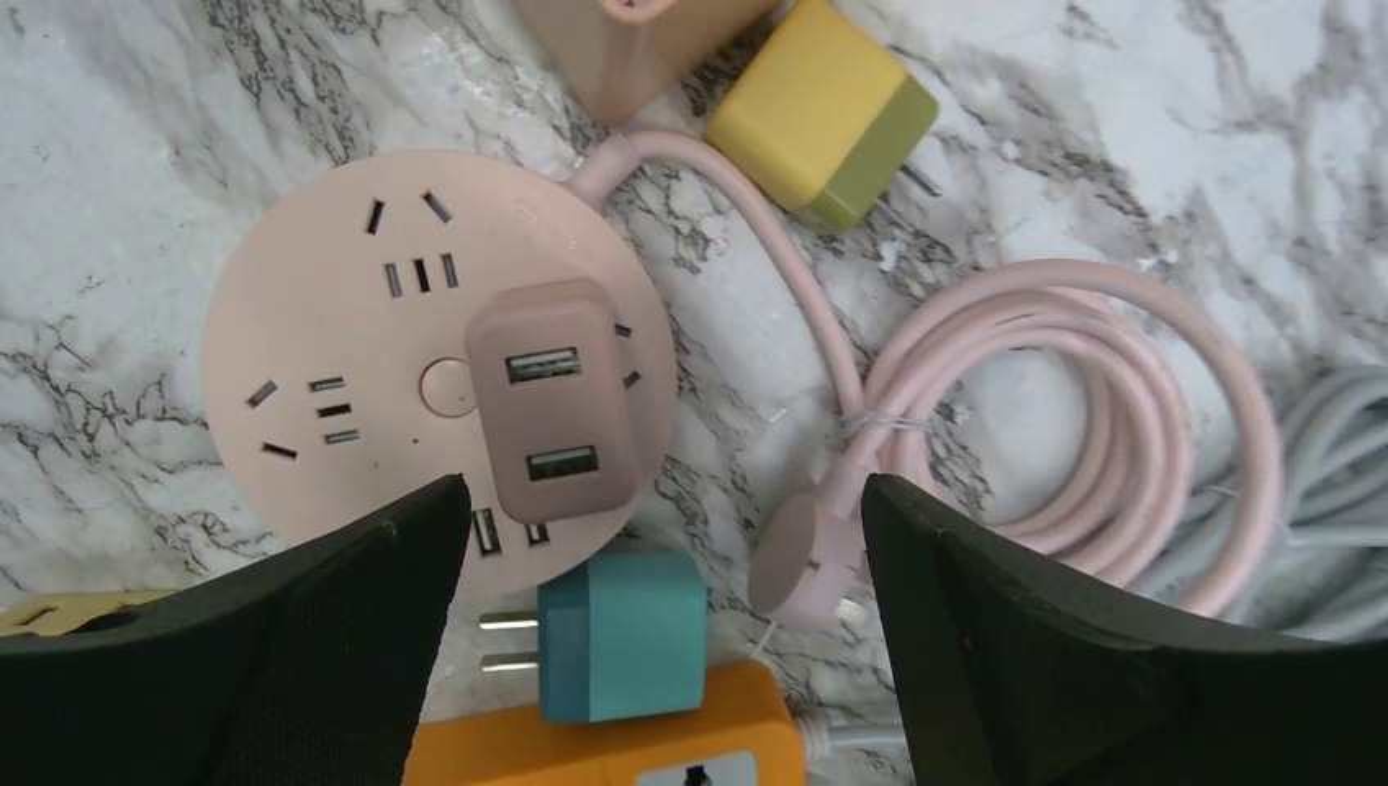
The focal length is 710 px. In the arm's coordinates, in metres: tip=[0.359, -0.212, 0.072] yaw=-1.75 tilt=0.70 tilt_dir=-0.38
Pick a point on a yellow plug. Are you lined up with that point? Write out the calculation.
Yellow plug: at (825, 113)
Spot straight below the gripper: (649, 451)
Error right in the image ~ 0.044 m
Error up in the image ~ 0.082 m
Image right, in the arm's axes = (cos(yaw), sin(yaw)) = (cos(-1.75), sin(-1.75)) = (-0.178, -0.984)
Image up, in the arm's axes = (-sin(yaw), cos(yaw)) = (0.984, -0.178)
Move = error right * image right + error up * image up = 0.044 * (-0.178, -0.984) + 0.082 * (0.984, -0.178) = (0.073, -0.058) m
Target = tip + move = (0.359, -0.212) + (0.073, -0.058) = (0.432, -0.270) m
Length of the move = sqrt(0.073**2 + (-0.058)**2) = 0.093 m
Lined up (within 0.02 m)? 0.093 >= 0.02, so no
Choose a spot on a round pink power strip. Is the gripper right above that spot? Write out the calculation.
Round pink power strip: at (378, 257)
Spot straight below the gripper: (649, 451)
Error right in the image ~ -0.061 m
Error up in the image ~ 0.048 m
Image right, in the arm's axes = (cos(yaw), sin(yaw)) = (cos(-1.75), sin(-1.75)) = (-0.178, -0.984)
Image up, in the arm's axes = (-sin(yaw), cos(yaw)) = (0.984, -0.178)
Move = error right * image right + error up * image up = -0.061 * (-0.178, -0.984) + 0.048 * (0.984, -0.178) = (0.058, 0.051) m
Target = tip + move = (0.359, -0.212) + (0.058, 0.051) = (0.417, -0.161) m
Length of the move = sqrt(0.058**2 + 0.051**2) = 0.077 m
Lined up (within 0.02 m)? 0.077 >= 0.02, so no
